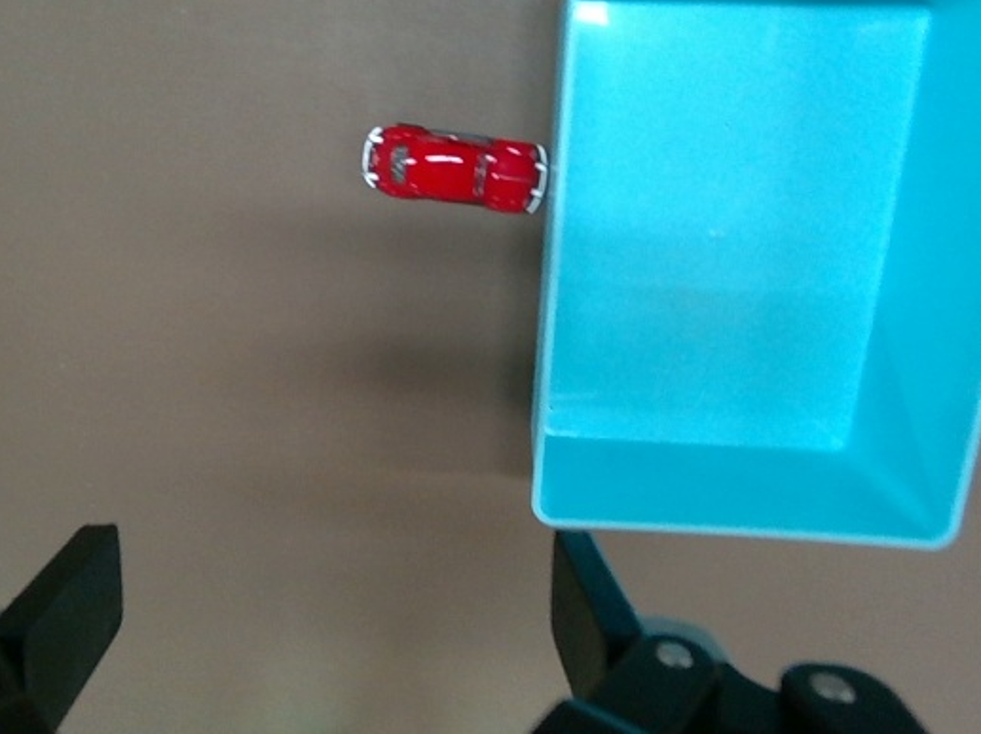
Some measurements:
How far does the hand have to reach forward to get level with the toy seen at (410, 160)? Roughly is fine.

30 centimeters

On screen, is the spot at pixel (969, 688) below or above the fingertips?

below

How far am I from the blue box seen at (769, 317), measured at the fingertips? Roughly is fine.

42 centimeters

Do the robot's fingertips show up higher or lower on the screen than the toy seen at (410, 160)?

lower

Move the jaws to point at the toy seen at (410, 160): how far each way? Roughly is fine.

right 3 centimeters, then up 10 centimeters

